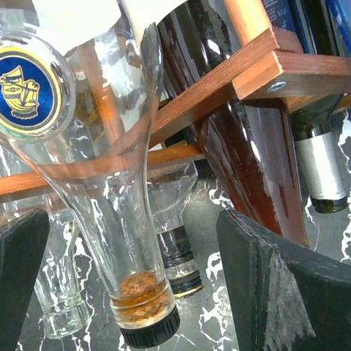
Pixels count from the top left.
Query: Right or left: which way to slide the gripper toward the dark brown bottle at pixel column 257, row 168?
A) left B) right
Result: B
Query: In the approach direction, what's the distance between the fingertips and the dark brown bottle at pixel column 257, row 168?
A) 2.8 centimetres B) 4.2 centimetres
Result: B
